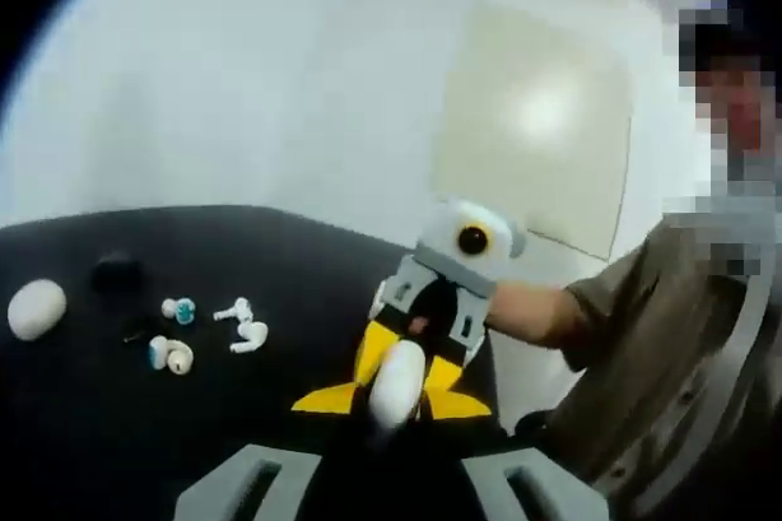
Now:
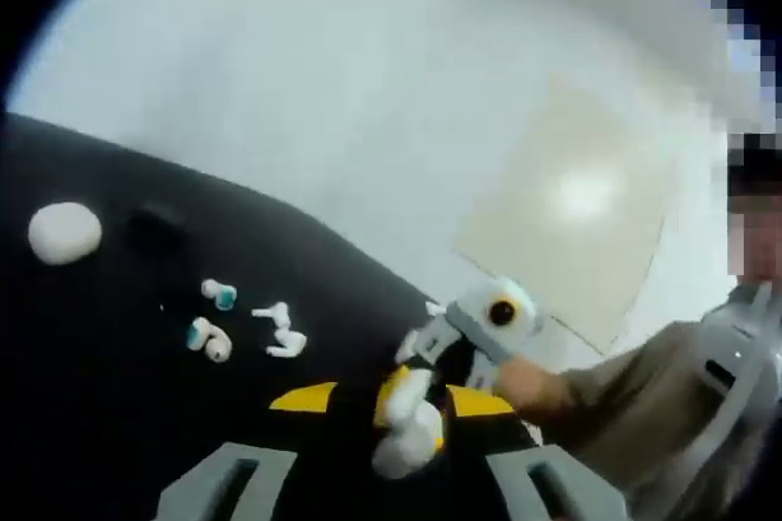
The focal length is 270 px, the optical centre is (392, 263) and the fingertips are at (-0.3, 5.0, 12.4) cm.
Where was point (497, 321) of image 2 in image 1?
[470, 250]
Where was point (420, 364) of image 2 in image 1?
[393, 318]
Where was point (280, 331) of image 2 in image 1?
[242, 326]
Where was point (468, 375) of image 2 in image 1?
[454, 317]
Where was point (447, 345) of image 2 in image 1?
[422, 289]
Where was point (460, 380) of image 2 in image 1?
[446, 324]
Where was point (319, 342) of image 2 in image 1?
[284, 324]
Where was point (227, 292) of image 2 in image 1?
[183, 305]
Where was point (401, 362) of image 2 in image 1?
[373, 318]
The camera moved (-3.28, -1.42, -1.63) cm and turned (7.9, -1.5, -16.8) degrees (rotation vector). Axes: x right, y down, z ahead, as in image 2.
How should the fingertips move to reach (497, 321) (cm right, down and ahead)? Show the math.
Same point in image 1: (470, 250)
Lens distortion: too large to triangulate
Depth by eye ≈ 21.6 cm
Right of the camera ≈ 9.0 cm
Down from the camera ≈ 5.0 cm
Offset = (right, down, depth) − fingertips = (9.0, 5.0, 21.6) − (-0.3, 5.0, 12.4) = (9.3, 0.0, 9.2) cm
Between the fingers? no
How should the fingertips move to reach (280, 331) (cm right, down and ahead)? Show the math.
Same point in image 1: (242, 326)
Lens distortion: too large to triangulate
Depth by eye ≈ 17.4 cm
Right of the camera ≈ -7.8 cm
Down from the camera ≈ 4.8 cm
Offset = (right, down, depth) − fingertips = (-7.8, 4.8, 17.4) − (-0.3, 5.0, 12.4) = (-7.5, -0.2, 5.0) cm
Between the fingers? no
